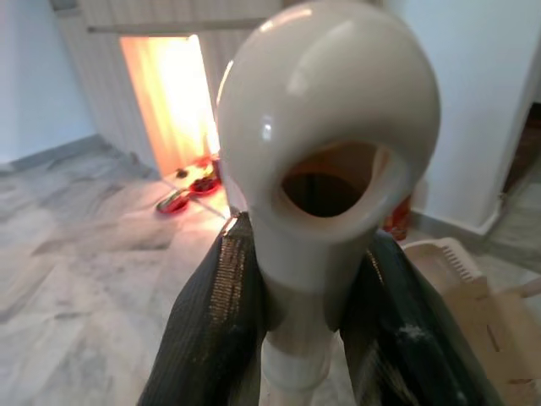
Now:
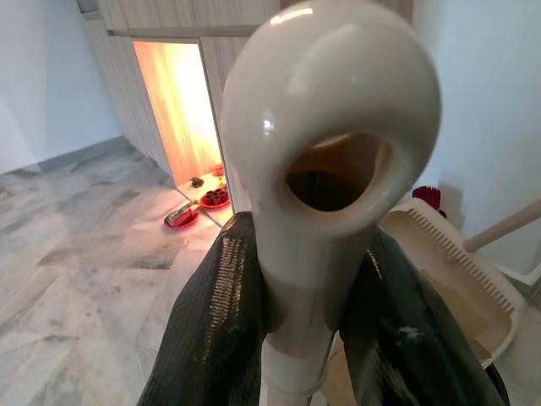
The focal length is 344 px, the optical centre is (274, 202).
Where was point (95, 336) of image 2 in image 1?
[106, 310]
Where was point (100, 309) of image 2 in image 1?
[107, 287]
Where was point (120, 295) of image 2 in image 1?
[124, 274]
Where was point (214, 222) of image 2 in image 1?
[205, 206]
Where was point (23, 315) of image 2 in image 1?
[27, 299]
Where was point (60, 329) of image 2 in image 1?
[70, 307]
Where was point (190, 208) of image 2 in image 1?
[181, 195]
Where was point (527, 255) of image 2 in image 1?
[478, 209]
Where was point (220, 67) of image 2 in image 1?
[218, 57]
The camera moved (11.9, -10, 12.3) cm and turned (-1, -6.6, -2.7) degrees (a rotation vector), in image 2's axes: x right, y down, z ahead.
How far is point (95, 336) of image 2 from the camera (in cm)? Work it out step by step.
In image 1: (106, 310)
Lens distortion: small
With the camera's turn undone = (106, 310) rotated by (1, 6.6, 2.7) degrees = (149, 292)
Shift in x = 149 - 95 = 54 px
Pixels from centre = 149 - 274 = -125 px
Depth = (focal length * move right - pixels from centre * move ahead) / shift = (344 * 11.9 - (-125) * 12.3) / 54 = (4093.6 - (-1537.5)) / 54 = 5631.1 / 54 = 104.3 cm
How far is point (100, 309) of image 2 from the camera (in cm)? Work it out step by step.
In image 1: (107, 287)
Lens distortion: small
With the camera's turn undone = (107, 287) rotated by (1, 6.6, 2.7) degrees = (151, 270)
Shift in x = 151 - 100 = 51 px
Pixels from centre = 151 - 274 = -123 px
Depth = (focal length * move right - pixels from centre * move ahead) / shift = (344 * 11.9 - (-123) * 12.3) / 51 = (4093.6 - (-1512.9)) / 51 = 5606.5 / 51 = 109.9 cm
